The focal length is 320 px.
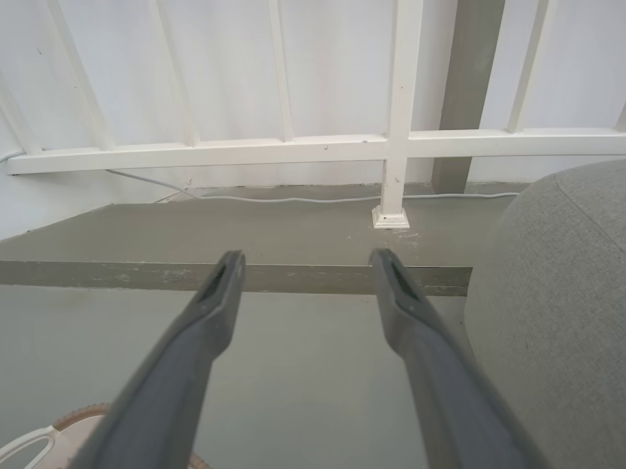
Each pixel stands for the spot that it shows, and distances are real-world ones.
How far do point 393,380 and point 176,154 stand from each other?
55.7 cm

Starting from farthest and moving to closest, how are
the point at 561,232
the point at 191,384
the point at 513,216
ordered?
1. the point at 513,216
2. the point at 561,232
3. the point at 191,384

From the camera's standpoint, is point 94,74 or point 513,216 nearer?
point 513,216

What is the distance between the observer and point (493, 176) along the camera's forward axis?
0.814 meters

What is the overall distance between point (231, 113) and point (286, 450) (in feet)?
2.423

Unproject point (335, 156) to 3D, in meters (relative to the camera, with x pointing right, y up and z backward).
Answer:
(0.042, 0.145, -0.598)

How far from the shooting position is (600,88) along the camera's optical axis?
0.718 metres

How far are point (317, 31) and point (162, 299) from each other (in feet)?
2.184

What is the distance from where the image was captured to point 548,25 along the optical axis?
472 mm

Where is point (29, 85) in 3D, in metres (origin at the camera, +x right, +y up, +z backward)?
(-0.602, 0.319, -0.623)

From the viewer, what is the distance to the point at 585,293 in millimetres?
226

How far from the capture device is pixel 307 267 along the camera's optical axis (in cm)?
58.8

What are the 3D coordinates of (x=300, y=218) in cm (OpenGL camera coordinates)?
(-2.9, 3.6, -71.8)

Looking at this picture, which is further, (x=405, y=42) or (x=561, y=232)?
(x=405, y=42)

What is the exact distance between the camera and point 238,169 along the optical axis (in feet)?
2.917

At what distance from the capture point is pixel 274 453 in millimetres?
401

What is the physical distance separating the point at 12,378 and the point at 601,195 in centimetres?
83.1

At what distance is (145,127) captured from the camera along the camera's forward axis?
84.2 cm

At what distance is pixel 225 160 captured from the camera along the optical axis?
0.614 meters

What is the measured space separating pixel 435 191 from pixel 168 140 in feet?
2.387

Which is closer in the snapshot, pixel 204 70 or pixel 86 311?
pixel 86 311

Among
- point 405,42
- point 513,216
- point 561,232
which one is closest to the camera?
point 561,232

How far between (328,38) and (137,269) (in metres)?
0.646
